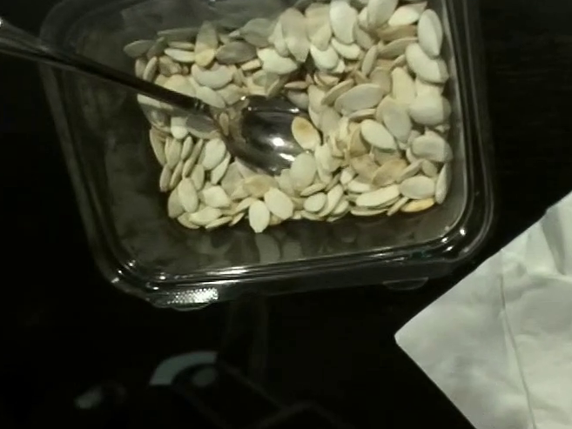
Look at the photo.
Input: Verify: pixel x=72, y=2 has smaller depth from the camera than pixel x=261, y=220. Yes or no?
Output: yes
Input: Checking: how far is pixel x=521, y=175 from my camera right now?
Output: 12.0 inches
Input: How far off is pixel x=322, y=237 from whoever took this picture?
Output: 12.2 inches
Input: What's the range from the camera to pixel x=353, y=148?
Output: 11.4 inches
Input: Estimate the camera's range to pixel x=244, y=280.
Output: 11.3 inches
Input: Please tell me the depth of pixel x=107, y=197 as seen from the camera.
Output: 12.1 inches
